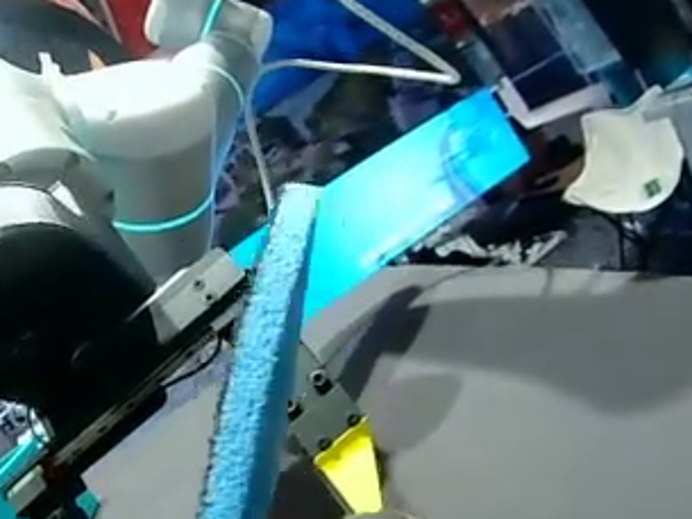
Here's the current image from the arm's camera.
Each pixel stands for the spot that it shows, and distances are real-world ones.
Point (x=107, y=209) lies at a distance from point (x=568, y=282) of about 38 centimetres.
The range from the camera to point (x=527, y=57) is 439 centimetres.
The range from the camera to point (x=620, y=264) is 196 centimetres.
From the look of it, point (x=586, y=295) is 38 centimetres from the camera.
